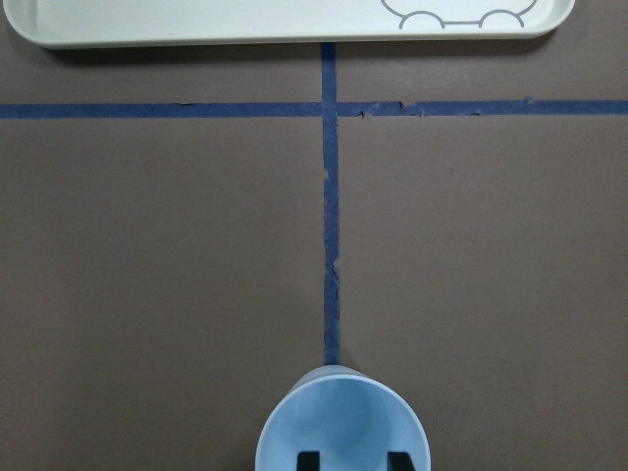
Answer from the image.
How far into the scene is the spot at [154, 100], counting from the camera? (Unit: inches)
11.8 inches
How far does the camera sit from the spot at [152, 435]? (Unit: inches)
10.9 inches
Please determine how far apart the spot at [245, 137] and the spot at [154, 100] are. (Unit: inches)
2.6 inches
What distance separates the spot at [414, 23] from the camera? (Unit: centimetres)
30.7 centimetres
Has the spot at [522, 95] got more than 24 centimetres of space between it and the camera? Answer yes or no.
yes
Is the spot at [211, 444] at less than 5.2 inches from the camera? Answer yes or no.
no
